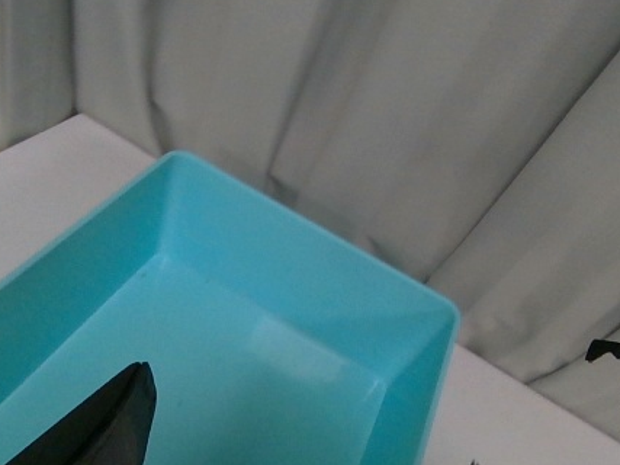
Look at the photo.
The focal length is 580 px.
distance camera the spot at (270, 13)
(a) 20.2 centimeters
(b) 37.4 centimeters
b
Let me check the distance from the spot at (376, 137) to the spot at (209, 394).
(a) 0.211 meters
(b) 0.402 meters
a
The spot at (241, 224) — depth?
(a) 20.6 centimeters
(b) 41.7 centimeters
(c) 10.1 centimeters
b
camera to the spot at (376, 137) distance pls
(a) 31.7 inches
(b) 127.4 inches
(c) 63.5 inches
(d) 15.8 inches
d
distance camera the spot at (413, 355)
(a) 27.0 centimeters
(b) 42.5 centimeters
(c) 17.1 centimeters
b
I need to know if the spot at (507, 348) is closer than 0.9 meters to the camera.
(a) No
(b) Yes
b
